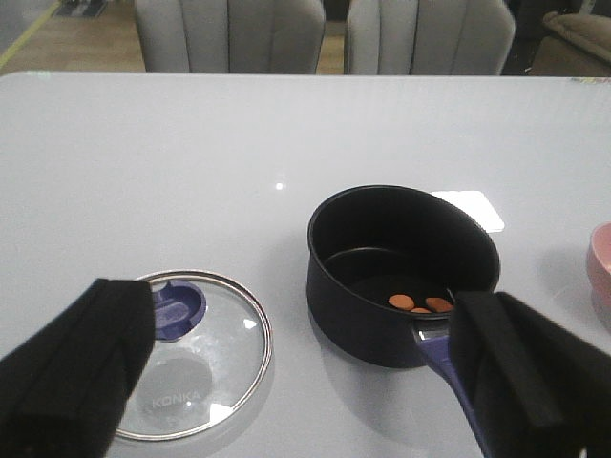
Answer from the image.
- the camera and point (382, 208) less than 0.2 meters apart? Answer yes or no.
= No.
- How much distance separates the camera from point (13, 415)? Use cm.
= 6.6
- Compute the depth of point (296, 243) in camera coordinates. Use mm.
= 527
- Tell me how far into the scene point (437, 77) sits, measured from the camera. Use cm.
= 94.2
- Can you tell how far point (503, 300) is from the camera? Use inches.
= 3.8
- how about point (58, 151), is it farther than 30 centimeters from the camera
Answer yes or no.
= Yes.
